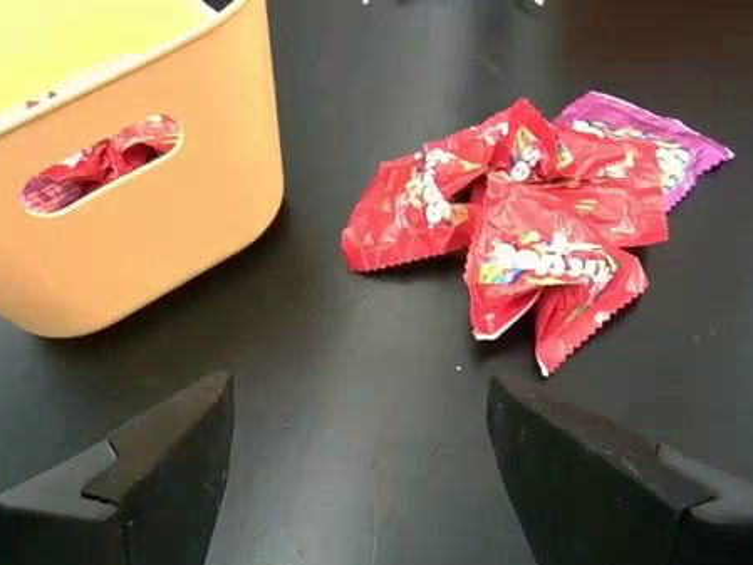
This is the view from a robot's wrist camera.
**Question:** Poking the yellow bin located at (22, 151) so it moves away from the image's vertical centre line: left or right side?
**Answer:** right

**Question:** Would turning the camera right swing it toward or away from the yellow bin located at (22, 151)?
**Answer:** away from

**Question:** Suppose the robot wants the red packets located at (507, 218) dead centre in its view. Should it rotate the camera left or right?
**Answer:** right

